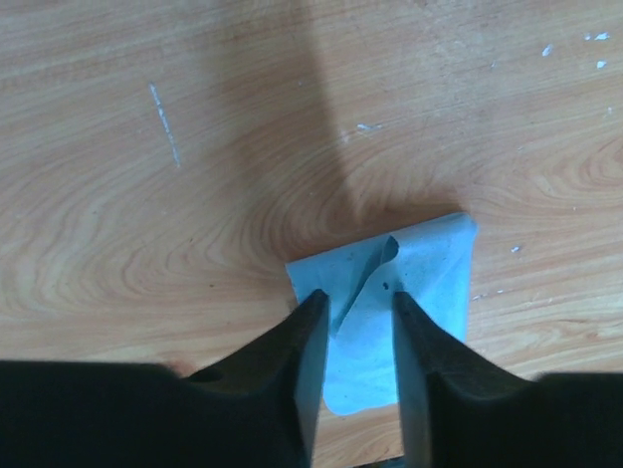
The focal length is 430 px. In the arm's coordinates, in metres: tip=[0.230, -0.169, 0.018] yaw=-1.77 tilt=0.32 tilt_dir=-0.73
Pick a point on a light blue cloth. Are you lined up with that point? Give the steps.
Light blue cloth: pixel (415, 259)
Spot straight below the gripper: (360, 294)
Offset right in the image ≈ 0.017 m
Offset up in the image ≈ 0.016 m
Image right, in the arm's axes = (cos(yaw), sin(yaw)) = (cos(-1.77), sin(-1.77)) = (-0.198, -0.980)
Image up, in the arm's axes = (-sin(yaw), cos(yaw)) = (0.980, -0.198)
Move = offset right × image right + offset up × image up = 0.017 × (-0.198, -0.980) + 0.016 × (0.980, -0.198) = (0.012, -0.020) m
Target = tip + move = (0.230, -0.169) + (0.012, -0.020) = (0.242, -0.189) m
Length of the move = √(0.012² + (-0.020)²) = 0.023 m
Lined up (within 0.02 m)? 0.023 ≥ 0.02, so no
